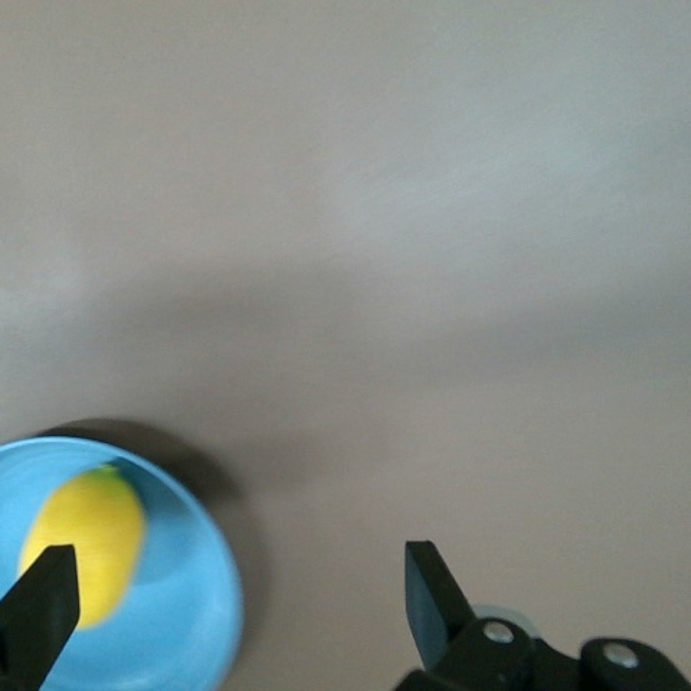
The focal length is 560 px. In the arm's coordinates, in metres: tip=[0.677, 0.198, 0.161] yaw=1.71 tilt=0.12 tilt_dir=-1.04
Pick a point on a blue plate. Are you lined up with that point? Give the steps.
Blue plate: pixel (183, 612)
Going straight down, the gripper lands at: (291, 401)
Gap right in the image ~ -0.068 m
Gap up in the image ~ -0.132 m
Image right, in the arm's axes = (cos(yaw), sin(yaw)) = (cos(1.71), sin(1.71)) = (-0.139, 0.990)
Image up, in the arm's axes = (-sin(yaw), cos(yaw)) = (-0.990, -0.139)
Move = gap right * image right + gap up * image up = -0.068 * (-0.139, 0.990) + (-0.132) * (-0.990, -0.139) = (0.140, -0.049) m
Goal = tip + move = (0.677, 0.198) + (0.140, -0.049) = (0.817, 0.149) m
Distance to move = sqrt(0.140**2 + (-0.049)**2) = 0.148 m
Lined up (within 0.02 m)? 0.148 >= 0.02, so no
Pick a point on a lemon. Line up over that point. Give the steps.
Lemon: pixel (87, 540)
Going straight down, the gripper lands at: (291, 401)
Gap right in the image ~ -0.102 m
Gap up in the image ~ -0.059 m
Image right, in the arm's axes = (cos(yaw), sin(yaw)) = (cos(1.71), sin(1.71)) = (-0.139, 0.990)
Image up, in the arm's axes = (-sin(yaw), cos(yaw)) = (-0.990, -0.139)
Move = gap right * image right + gap up * image up = -0.102 * (-0.139, 0.990) + (-0.059) * (-0.990, -0.139) = (0.073, -0.093) m
Goal = tip + move = (0.677, 0.198) + (0.073, -0.093) = (0.750, 0.105) m
Distance to move = sqrt(0.073**2 + (-0.093)**2) = 0.118 m
Lined up before the move (within 0.02 m)? 0.118 >= 0.02, so no
